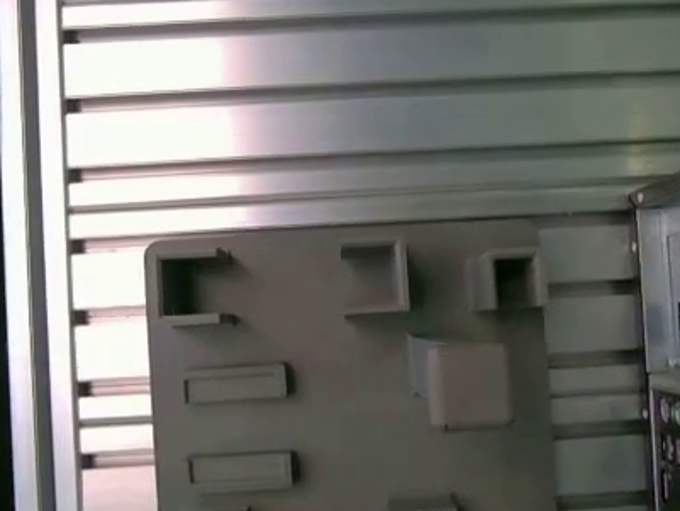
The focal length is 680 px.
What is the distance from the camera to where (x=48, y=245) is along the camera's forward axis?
37.9cm

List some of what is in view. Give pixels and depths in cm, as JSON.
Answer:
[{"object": "grey tray", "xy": [323, 425], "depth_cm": 36.1}]

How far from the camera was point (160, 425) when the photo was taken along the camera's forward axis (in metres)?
0.361

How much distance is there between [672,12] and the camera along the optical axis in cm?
39.2

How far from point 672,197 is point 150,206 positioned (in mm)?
278

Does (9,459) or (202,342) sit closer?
(202,342)

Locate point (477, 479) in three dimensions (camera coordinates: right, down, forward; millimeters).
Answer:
(75, 123, 360)

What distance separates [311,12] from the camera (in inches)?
15.42

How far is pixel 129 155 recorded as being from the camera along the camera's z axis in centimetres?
38.4

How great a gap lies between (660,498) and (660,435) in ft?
0.113

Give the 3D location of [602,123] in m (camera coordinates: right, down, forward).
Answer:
(0.150, -0.075, 0.386)

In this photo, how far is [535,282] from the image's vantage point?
336 millimetres

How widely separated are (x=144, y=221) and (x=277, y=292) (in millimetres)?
86

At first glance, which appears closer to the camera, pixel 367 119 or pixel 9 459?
pixel 367 119

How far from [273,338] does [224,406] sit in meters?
0.045

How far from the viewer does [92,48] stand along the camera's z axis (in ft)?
1.281

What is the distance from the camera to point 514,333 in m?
0.369
